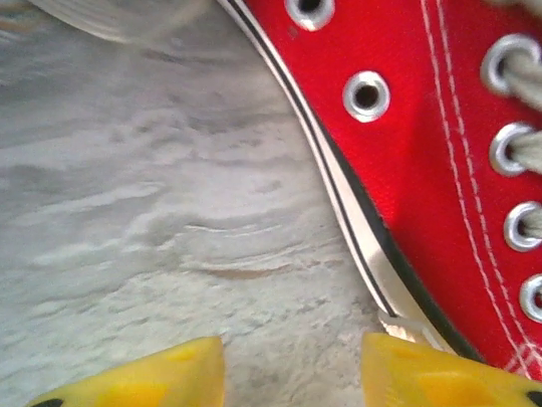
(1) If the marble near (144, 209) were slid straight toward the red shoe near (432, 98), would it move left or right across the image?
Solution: right
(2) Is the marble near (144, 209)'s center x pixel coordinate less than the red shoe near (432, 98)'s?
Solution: yes
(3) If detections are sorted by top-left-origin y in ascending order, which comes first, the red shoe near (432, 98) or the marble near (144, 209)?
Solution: the red shoe
